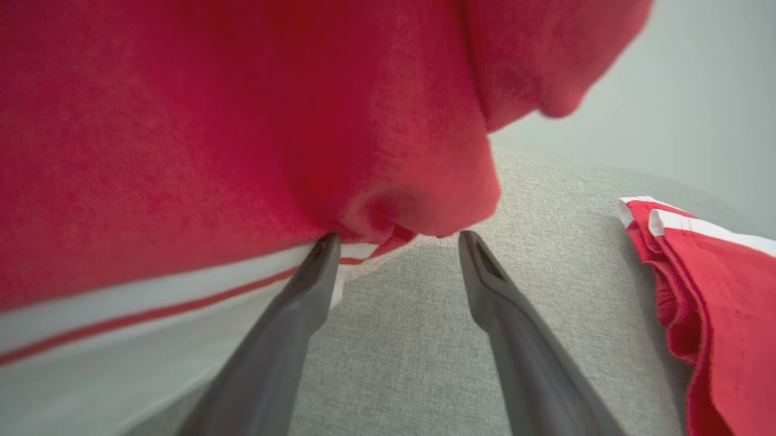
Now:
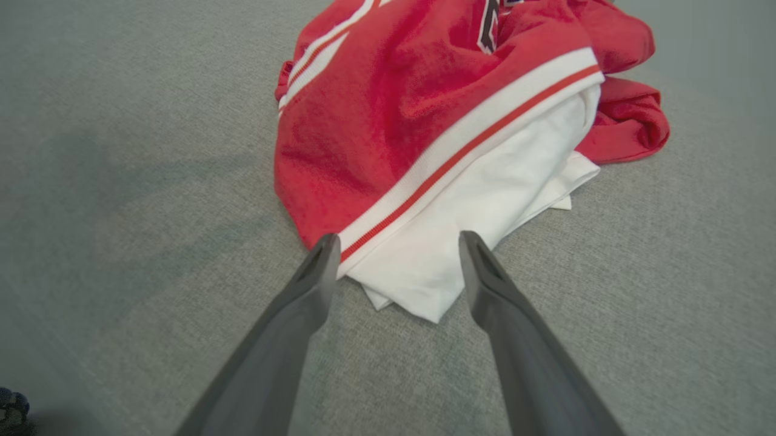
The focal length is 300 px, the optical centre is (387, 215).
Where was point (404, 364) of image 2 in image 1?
out of view
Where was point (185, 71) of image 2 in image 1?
out of view
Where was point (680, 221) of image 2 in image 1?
[444, 340]
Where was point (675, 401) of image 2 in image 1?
out of view
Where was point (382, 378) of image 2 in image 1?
out of view
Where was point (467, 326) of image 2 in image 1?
out of view
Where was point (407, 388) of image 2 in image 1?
out of view
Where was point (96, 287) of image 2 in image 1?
out of view
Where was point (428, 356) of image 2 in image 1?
out of view
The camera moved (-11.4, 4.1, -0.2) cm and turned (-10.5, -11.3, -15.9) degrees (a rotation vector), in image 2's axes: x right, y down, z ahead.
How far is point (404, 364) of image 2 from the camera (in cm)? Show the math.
Same point in image 1: out of view, so can't triangulate
Depth ≈ 11.4 cm
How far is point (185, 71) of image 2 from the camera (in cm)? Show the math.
Same point in image 1: out of view, so can't triangulate
Depth ≈ 20.4 cm
